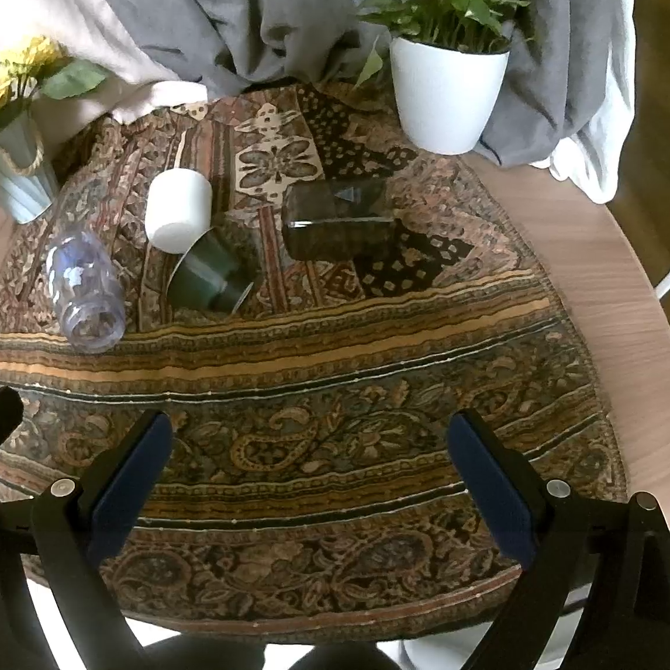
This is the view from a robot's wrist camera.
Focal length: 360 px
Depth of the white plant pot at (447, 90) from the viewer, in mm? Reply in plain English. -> The white plant pot at (447, 90) lies at roughly 317 mm from the camera.
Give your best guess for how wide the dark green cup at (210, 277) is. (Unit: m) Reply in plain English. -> The estimated width of the dark green cup at (210, 277) is 0.063 m.
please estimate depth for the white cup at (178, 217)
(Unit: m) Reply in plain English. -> The white cup at (178, 217) sits 0.309 m from the camera.
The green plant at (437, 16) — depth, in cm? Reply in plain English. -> The green plant at (437, 16) appears at a camera distance of 26.9 cm.
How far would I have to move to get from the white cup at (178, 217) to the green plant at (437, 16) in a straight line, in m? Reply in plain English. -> The distance separating the white cup at (178, 217) and the green plant at (437, 16) is roughly 0.346 m.
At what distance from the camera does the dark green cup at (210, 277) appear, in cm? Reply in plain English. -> The dark green cup at (210, 277) lies at roughly 27.7 cm from the camera.
